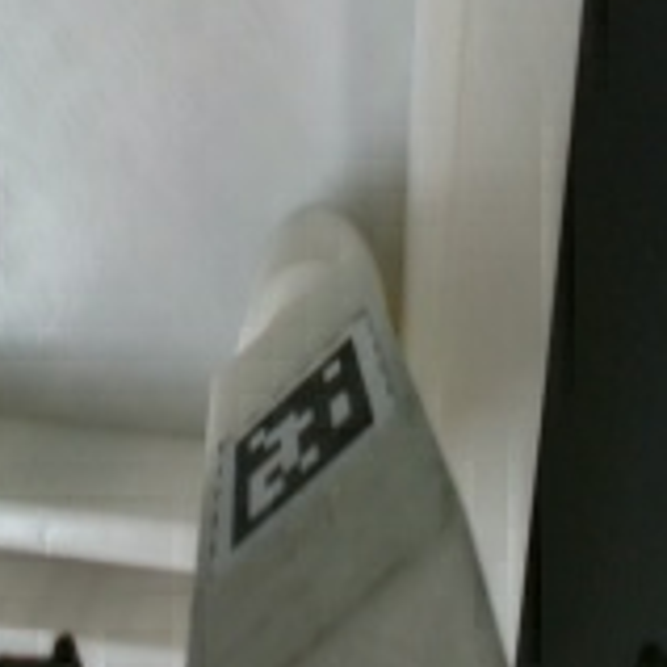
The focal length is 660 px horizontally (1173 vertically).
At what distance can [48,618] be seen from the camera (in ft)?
0.481

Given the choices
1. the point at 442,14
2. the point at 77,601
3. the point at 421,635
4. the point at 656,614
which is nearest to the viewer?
the point at 421,635

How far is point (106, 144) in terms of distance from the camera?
15.7cm

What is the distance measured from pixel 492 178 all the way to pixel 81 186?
0.316ft

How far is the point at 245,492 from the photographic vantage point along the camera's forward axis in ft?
0.330

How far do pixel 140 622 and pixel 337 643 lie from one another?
0.284 feet

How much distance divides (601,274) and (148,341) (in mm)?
111

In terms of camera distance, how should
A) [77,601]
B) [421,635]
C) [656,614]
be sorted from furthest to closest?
[656,614]
[77,601]
[421,635]

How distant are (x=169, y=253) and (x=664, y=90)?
0.116m

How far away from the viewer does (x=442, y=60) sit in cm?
12.6

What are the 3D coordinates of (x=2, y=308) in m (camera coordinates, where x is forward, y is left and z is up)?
(0.165, 0.083, 0.004)

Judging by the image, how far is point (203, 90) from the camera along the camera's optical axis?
154mm

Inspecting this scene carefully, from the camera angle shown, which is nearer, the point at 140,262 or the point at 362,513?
the point at 362,513

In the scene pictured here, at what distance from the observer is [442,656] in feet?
0.236

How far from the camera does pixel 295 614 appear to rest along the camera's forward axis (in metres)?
0.079

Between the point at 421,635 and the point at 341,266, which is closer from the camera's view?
the point at 421,635

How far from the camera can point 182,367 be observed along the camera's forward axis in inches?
6.54

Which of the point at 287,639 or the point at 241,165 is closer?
the point at 287,639

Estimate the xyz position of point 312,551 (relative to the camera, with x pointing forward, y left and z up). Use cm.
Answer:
(8.5, 0.3, -1.6)

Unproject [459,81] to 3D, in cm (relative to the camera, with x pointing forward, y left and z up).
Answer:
(12.7, -2.4, 2.7)

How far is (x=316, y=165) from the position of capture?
0.514 ft

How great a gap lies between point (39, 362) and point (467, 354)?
0.107 meters
